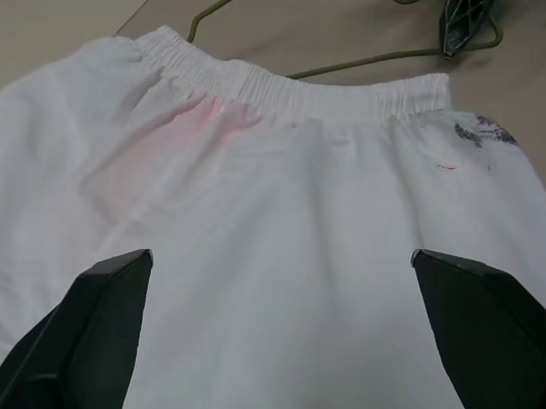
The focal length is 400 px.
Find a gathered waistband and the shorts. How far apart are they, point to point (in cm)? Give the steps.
Gathered waistband: at (238, 80), depth: about 26.9 cm
Shorts: at (283, 198), depth: about 20.7 cm
Difference in the image plane: about 9.1 cm
Depth difference = 26.9 - 20.7 = 6.2 cm
Distance = sqrt(difference in the image plane^2 + depth difference^2) = sqrt(9.1^2 + 6.2^2) = 11.0 cm
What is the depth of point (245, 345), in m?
0.17
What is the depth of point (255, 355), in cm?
16.7
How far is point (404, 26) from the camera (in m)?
0.33
